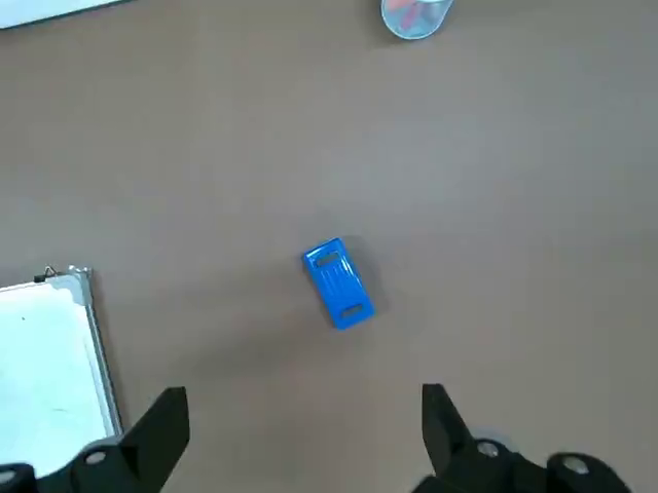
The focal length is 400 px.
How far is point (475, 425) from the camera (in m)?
0.528
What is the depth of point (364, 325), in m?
0.526
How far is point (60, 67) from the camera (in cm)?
52.2
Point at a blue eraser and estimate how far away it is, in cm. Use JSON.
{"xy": [338, 285], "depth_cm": 49.1}
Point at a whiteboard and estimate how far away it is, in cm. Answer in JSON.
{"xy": [51, 359], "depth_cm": 53.7}
